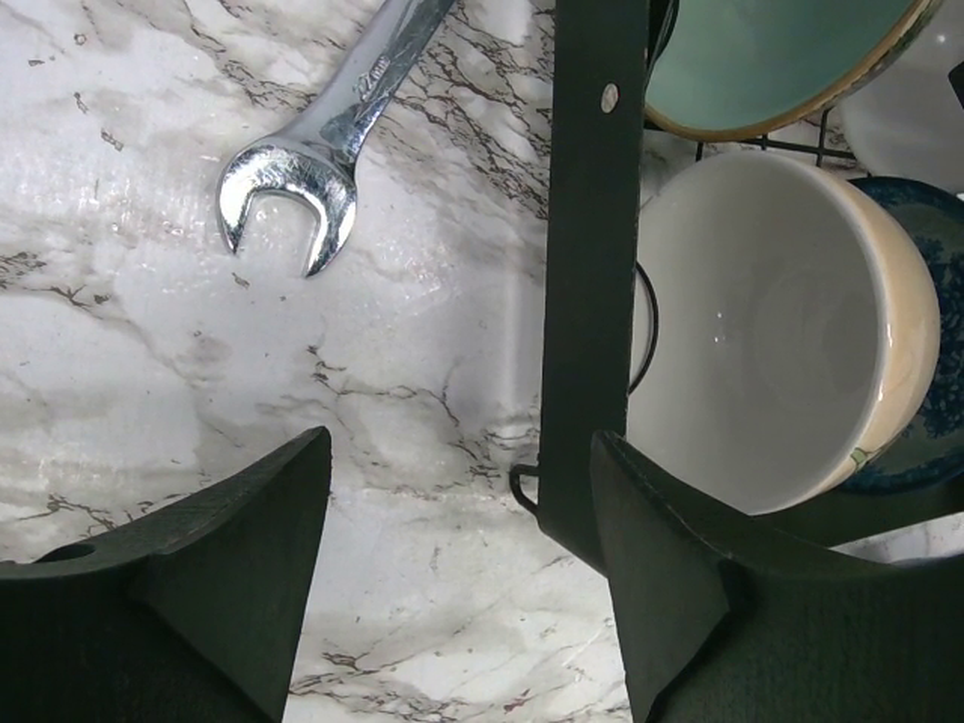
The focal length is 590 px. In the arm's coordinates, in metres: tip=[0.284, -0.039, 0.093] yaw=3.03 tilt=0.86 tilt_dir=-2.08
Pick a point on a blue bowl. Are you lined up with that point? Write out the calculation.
Blue bowl: pixel (925, 455)
Where the gripper would land if it went straight down: (379, 398)
Gap right in the image ≈ 0.174 m
Gap up in the image ≈ -0.019 m
Image right, in the arm's axes = (cos(yaw), sin(yaw)) = (cos(3.03), sin(3.03)) = (-0.994, 0.111)
Image up, in the arm's axes = (-sin(yaw), cos(yaw)) = (-0.111, -0.994)
Move = gap right × image right + gap up × image up = 0.174 × (-0.994, 0.111) + (-0.019) × (-0.111, -0.994) = (-0.171, 0.038) m
New position = tip + move = (0.284, -0.039) + (-0.171, 0.038) = (0.113, -0.001) m
Distance to move = √((-0.171)² + 0.038²) = 0.175 m
Lined up (within 0.02 m)? 0.175 ≥ 0.02, so no
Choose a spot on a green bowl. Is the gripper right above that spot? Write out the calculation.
Green bowl: pixel (747, 67)
Where the gripper would land if it went straight down: (379, 398)
Gap right in the image ≈ 0.110 m
Gap up in the image ≈ 0.115 m
Image right, in the arm's axes = (cos(yaw), sin(yaw)) = (cos(3.03), sin(3.03)) = (-0.994, 0.111)
Image up, in the arm's axes = (-sin(yaw), cos(yaw)) = (-0.111, -0.994)
Move = gap right × image right + gap up × image up = 0.110 × (-0.994, 0.111) + 0.115 × (-0.111, -0.994) = (-0.122, -0.102) m
New position = tip + move = (0.284, -0.039) + (-0.122, -0.102) = (0.162, -0.141) m
Distance to move = √((-0.122)² + (-0.102)²) = 0.159 m
Lined up (within 0.02 m)? 0.159 ≥ 0.02, so no
